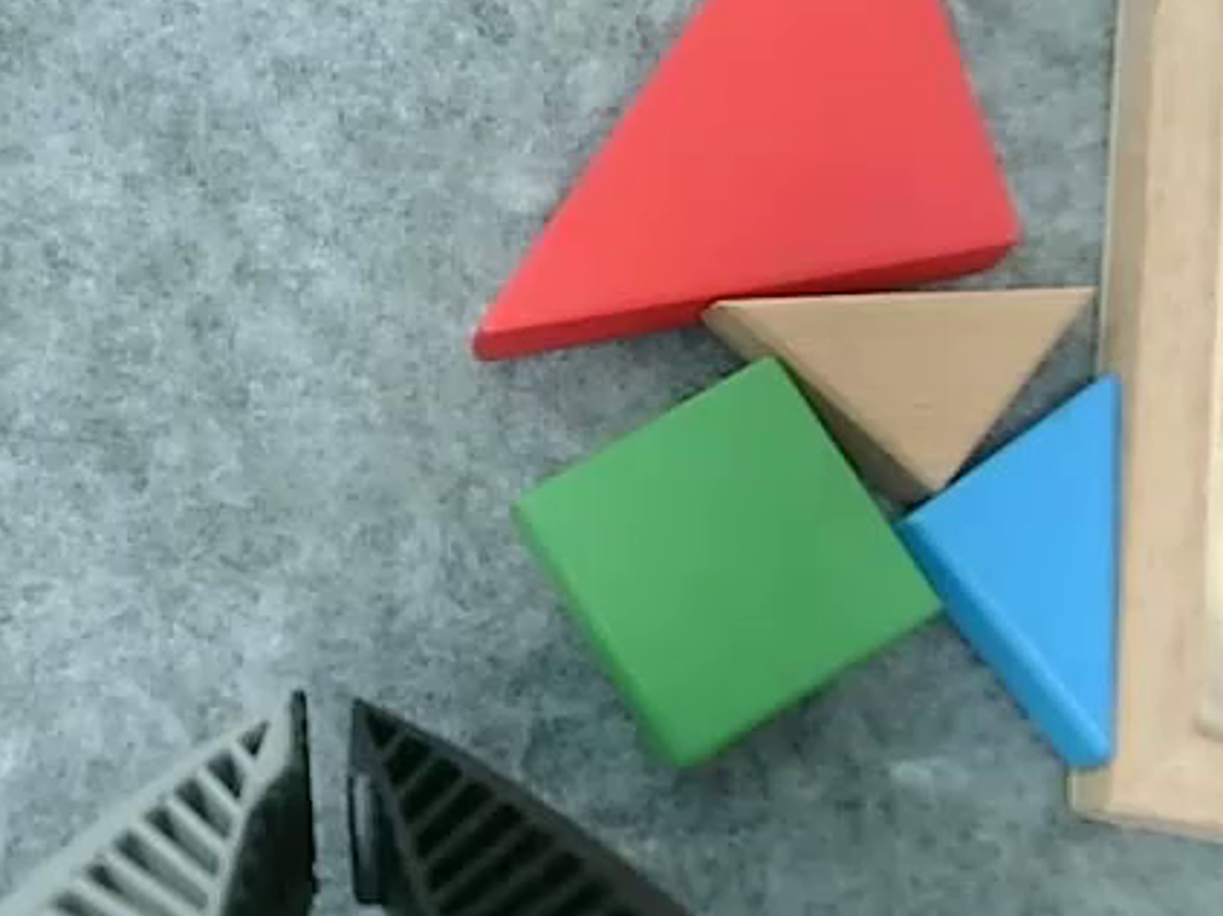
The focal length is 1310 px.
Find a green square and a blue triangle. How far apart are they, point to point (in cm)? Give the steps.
Green square: at (718, 547), depth ≈ 15.5 cm
Blue triangle: at (1019, 541), depth ≈ 16.0 cm
Gap across the image ≈ 3.8 cm
Depth gap = 16.0 − 15.5 = 0.5 cm
Straight-line distance = √(gap across the image² + depth gap²) = √(3.8² + 0.5²) = 3.8 cm
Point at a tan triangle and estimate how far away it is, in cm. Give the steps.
Position in the image: (909, 379)
Edges: (898, 296), (904, 498)
Size in the image = √((904 − 898)² + (498 − 296)²) = 202 px
Physical size ≈ 2.5 cm
Distance from the camera = focal length × physical size ÷ size in the image = 1310 × 2.5 ÷ 202 = 16.2 cm
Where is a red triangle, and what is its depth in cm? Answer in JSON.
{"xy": [808, 151], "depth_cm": 16.5}
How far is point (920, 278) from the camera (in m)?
0.169
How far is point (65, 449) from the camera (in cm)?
16.3
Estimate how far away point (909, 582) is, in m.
0.157
